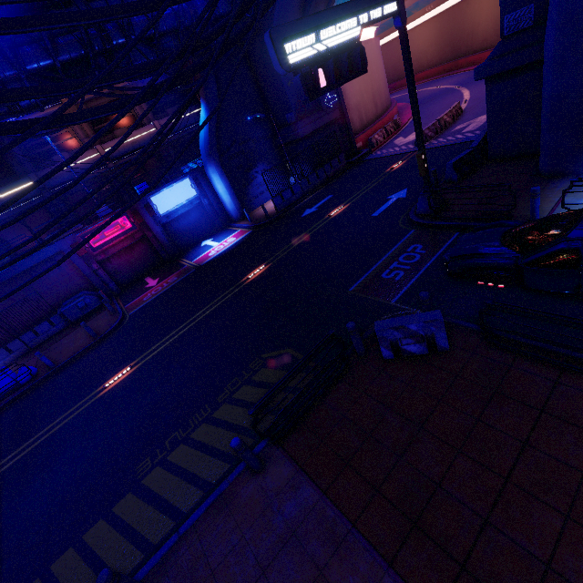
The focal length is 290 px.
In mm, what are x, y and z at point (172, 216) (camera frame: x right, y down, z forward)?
(-9361, -5918, 22953)

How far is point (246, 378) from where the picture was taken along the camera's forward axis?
885 centimetres

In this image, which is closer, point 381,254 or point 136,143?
point 381,254

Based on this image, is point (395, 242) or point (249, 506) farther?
point (395, 242)

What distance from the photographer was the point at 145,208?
21.3 m

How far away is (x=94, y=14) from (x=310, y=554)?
7.58m

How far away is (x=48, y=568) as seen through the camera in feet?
21.3

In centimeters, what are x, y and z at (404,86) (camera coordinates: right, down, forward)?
(2080, -3751, 5347)

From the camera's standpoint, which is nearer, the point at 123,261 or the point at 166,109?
the point at 123,261

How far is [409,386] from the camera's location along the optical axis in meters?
6.33

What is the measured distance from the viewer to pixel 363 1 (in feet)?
26.1

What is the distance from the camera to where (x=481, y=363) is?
611cm

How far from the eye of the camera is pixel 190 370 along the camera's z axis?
1032 cm

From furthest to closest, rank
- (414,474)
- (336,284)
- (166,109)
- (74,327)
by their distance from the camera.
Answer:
1. (166,109)
2. (74,327)
3. (336,284)
4. (414,474)

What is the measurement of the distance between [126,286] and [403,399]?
21988 millimetres

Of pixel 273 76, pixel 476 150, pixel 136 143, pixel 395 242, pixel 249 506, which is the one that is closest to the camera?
pixel 249 506

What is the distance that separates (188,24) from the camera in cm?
1580

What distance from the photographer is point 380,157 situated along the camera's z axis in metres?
22.4

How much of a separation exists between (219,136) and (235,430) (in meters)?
20.9

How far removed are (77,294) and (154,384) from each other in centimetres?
1286

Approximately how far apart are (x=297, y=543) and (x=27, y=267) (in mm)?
21666

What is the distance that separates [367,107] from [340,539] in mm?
31342

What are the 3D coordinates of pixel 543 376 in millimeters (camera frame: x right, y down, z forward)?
(4692, 1586, 5430)
